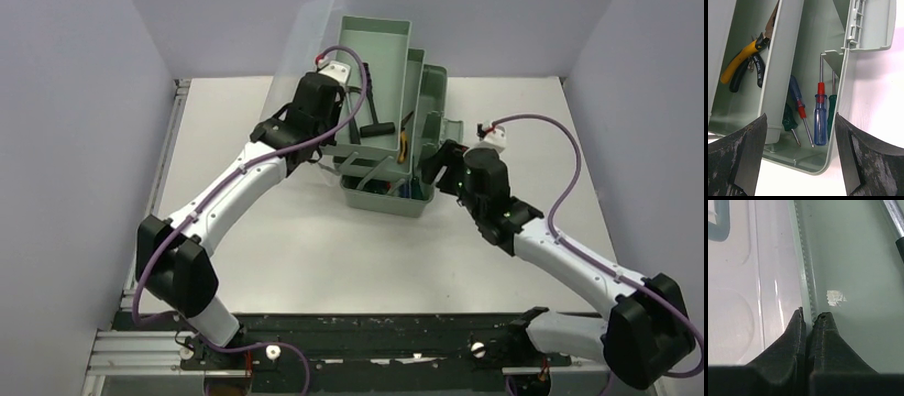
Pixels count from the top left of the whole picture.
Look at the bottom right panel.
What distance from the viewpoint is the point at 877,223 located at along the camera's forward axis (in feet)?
0.577

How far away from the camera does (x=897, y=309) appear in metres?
0.169

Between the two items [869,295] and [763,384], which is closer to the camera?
[763,384]

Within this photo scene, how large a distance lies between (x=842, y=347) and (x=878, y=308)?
86 millimetres

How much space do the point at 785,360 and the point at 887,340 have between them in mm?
103

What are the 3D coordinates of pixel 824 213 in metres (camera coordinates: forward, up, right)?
(0.188, 0.058, 0.013)

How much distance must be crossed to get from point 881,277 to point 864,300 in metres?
0.018

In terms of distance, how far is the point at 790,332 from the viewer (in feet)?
0.364

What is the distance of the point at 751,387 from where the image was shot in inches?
1.53

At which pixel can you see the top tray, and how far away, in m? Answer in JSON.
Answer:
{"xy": [842, 250], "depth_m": 0.182}

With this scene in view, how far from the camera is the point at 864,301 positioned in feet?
0.579

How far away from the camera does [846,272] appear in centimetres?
18.1

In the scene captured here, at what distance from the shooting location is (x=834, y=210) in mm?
186

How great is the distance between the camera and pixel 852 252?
0.180 m

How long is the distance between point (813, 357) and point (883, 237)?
11.4 cm

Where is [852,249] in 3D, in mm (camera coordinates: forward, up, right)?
(180, 32, 30)
